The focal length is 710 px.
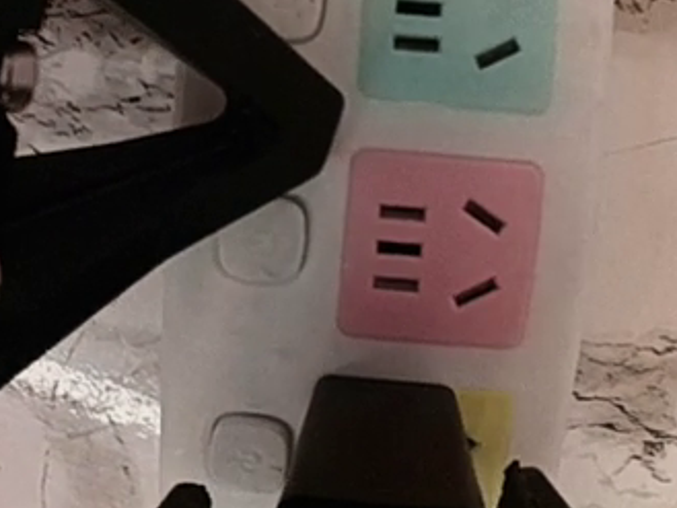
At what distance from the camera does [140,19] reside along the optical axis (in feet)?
0.23

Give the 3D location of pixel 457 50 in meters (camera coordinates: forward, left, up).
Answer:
(0.116, -0.020, 0.034)

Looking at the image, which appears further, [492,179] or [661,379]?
[661,379]

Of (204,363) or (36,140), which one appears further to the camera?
(36,140)

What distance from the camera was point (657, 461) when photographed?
0.526ft

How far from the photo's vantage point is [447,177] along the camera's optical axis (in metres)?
0.12

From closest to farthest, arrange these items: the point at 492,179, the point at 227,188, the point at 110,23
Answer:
the point at 227,188 < the point at 492,179 < the point at 110,23

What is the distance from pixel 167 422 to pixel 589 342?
93mm

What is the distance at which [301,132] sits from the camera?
0.11 m

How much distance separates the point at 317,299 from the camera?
12.5cm

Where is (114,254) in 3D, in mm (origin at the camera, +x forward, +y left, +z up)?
(84, 27, 0)

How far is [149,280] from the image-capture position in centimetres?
15.8

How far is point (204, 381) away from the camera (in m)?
0.13

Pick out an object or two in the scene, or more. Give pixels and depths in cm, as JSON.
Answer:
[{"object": "black plug", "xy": [381, 492], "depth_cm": 8.3}]

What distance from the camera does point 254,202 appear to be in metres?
0.10

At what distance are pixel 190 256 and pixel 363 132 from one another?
0.123 ft

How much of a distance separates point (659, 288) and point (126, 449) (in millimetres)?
132

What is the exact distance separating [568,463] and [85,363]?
11.8cm
